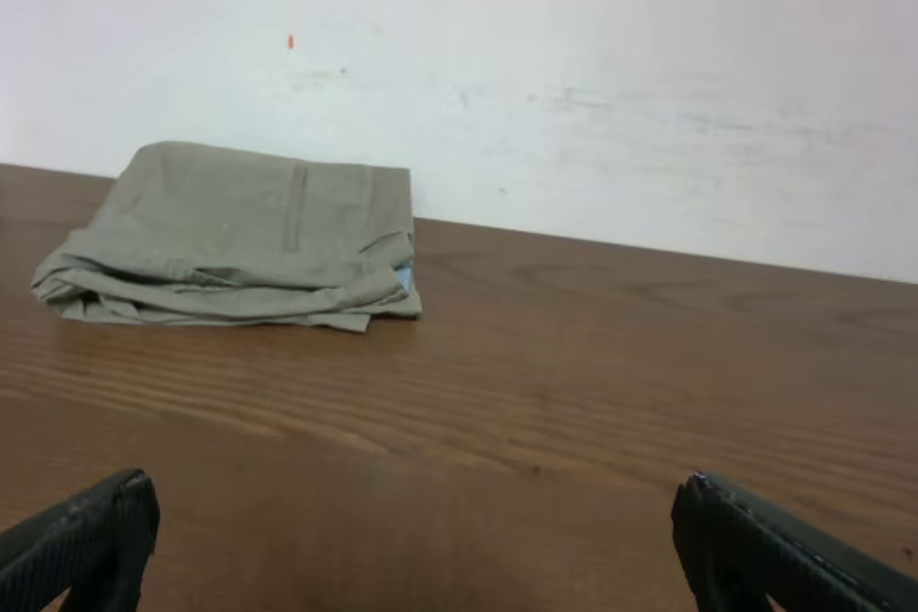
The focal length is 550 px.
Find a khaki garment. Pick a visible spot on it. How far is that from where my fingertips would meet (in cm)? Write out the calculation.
Where the fingertips would meet: pixel (415, 503), depth: about 9.5 cm
Khaki garment: pixel (237, 237), depth: about 48.1 cm
Ahead = object depth - fingertip depth = 48.1 - 9.5 = 38.6 cm
Right of the fingertips: about -15.9 cm
Down from the fingertips: about -9.5 cm
Straight-line distance = sqrt(ahead^2 + right^2 + down^2) = sqrt(38.6^2 + (-15.9)^2 + (-9.5)^2) = 42.8 cm
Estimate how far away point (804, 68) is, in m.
0.503
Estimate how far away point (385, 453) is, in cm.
32.3
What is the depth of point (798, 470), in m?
0.342
